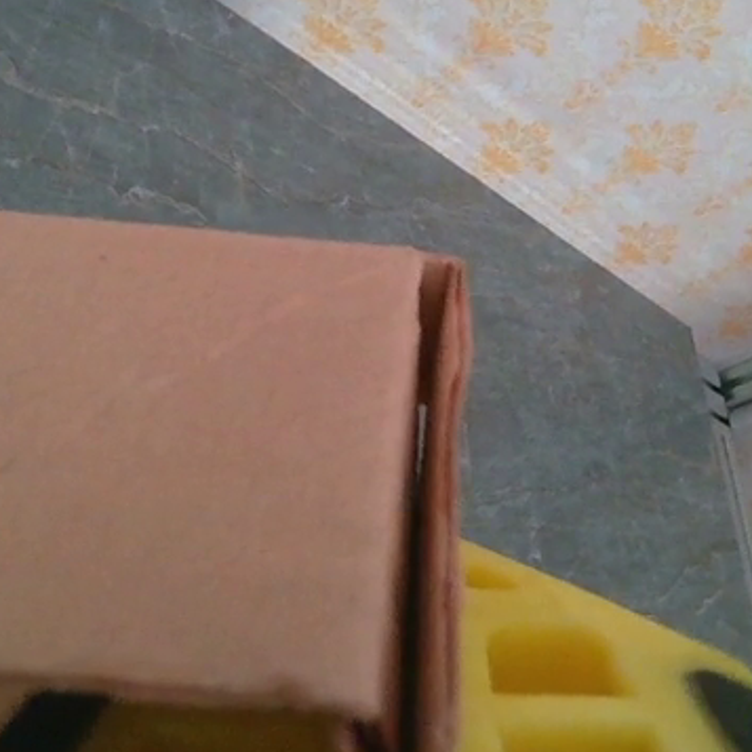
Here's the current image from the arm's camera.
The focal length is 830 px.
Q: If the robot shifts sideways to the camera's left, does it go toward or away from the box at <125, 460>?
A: toward
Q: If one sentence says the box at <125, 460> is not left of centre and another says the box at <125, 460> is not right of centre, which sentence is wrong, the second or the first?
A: the first
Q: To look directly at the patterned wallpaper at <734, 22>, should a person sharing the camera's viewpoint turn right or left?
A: right
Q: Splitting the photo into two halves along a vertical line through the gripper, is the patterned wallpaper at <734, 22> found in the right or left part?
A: right
